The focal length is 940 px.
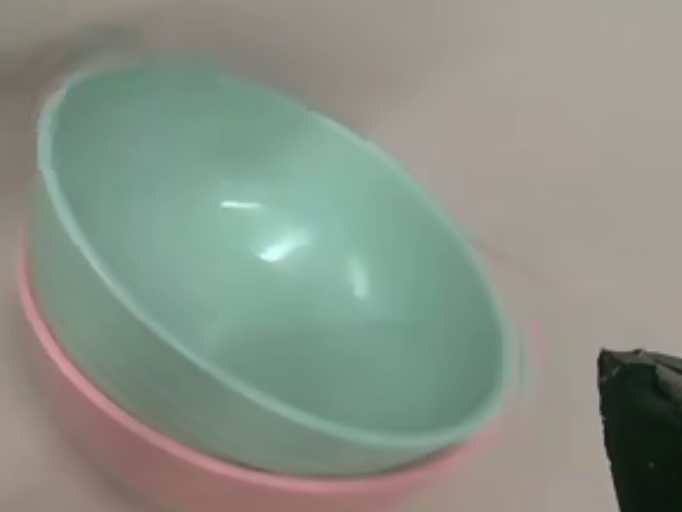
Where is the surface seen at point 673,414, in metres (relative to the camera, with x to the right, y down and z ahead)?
(0.030, 0.014, 0.089)

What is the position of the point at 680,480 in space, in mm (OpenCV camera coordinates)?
(30, 20, 87)

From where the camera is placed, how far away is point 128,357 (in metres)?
0.194

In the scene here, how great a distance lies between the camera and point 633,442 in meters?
0.097

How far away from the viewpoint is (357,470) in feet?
0.679

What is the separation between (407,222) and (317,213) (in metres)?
0.028

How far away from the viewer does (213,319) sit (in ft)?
0.910

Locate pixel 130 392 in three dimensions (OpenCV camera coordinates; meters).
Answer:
(-0.045, 0.030, 0.197)

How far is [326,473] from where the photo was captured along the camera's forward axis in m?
0.204

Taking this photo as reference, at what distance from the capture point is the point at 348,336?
11.03 inches

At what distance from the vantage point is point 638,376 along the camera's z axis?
0.097 m

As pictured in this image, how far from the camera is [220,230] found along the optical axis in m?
0.291

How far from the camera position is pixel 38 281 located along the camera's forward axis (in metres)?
0.210
